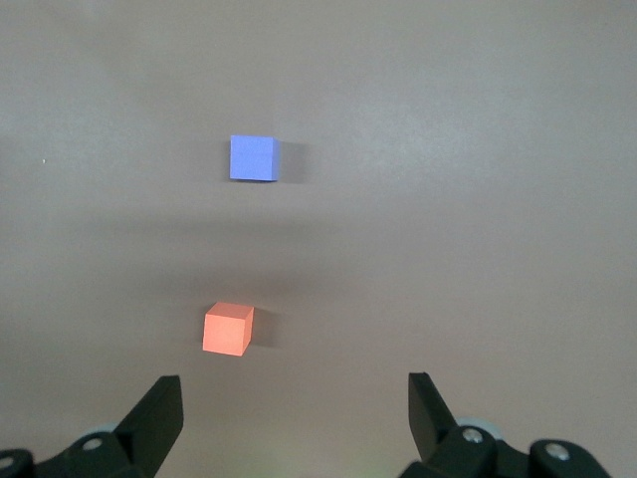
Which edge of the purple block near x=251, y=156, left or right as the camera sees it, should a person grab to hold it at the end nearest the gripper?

right

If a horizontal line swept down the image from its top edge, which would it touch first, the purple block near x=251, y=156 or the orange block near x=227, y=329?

the purple block

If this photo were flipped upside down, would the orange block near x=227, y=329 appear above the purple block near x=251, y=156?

yes

